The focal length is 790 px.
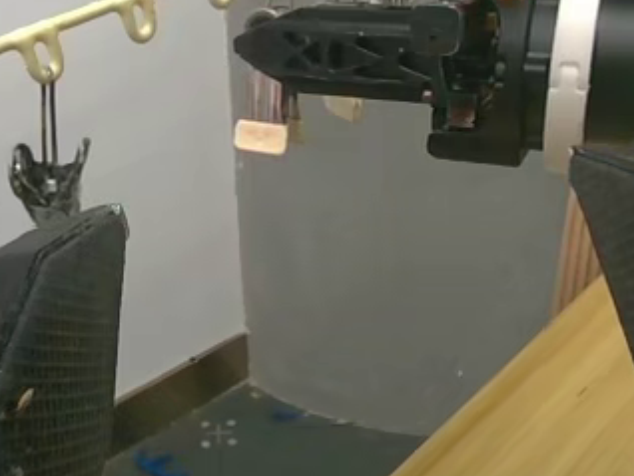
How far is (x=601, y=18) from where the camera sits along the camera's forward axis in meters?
0.20

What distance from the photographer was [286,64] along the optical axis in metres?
0.23

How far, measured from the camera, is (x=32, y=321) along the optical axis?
73 millimetres

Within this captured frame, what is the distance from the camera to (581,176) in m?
0.11

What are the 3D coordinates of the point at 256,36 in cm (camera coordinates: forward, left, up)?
(22.6, 1.8, 5.9)

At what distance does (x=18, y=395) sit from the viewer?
0.226ft

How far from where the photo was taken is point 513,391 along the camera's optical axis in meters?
0.50

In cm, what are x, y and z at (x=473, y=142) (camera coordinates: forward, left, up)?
(22.0, -4.3, 2.7)

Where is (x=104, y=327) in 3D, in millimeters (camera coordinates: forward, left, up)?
(94, 25, -10)

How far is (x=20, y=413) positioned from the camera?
0.07 metres

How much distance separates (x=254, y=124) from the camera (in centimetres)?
25.3

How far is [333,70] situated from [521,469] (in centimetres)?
30.2

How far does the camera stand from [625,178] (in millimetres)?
92

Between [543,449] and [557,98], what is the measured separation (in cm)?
30.4
